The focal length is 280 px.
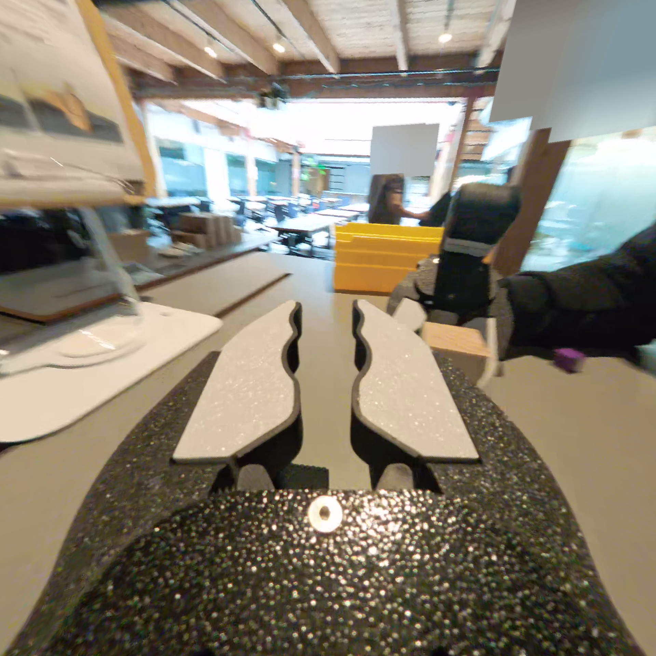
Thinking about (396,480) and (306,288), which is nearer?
(396,480)

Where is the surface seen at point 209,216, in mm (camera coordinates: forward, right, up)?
(2541, -1096, 1033)

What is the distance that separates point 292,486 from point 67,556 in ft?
0.488

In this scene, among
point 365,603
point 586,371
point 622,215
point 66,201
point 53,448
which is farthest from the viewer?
point 622,215

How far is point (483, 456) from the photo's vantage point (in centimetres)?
6.4

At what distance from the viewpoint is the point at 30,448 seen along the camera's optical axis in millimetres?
191

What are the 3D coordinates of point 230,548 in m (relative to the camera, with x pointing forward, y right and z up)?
(0.046, -0.016, -0.036)

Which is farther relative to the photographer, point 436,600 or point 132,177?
point 132,177

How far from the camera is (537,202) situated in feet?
4.763

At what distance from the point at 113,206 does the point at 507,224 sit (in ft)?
9.022

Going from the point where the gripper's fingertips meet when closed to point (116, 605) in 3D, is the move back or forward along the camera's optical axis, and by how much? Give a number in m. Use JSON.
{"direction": "back", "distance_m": 0.104}

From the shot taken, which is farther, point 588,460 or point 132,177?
point 132,177

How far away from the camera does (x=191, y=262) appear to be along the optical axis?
6.820 feet

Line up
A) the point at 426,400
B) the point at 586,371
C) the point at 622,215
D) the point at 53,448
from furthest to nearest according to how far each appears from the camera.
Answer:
the point at 622,215 > the point at 586,371 > the point at 53,448 > the point at 426,400

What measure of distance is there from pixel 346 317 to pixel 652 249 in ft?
1.231

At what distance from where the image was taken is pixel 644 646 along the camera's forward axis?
0.411 feet

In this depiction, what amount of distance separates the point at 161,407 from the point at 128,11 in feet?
20.921

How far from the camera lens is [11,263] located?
5.496 ft

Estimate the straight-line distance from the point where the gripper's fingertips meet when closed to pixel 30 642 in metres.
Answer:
0.125

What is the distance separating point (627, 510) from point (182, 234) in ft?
9.364

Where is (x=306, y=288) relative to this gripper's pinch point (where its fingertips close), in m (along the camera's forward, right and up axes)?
(0.383, -0.041, 0.065)

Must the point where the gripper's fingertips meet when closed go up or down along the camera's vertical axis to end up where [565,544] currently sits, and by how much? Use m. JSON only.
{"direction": "down", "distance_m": 0.049}

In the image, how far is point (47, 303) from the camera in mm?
1304

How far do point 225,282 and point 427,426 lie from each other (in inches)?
20.47

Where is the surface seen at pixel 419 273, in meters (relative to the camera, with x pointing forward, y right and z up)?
(0.267, 0.088, 0.052)

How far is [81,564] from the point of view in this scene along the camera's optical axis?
0.046 meters

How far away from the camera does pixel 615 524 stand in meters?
0.172
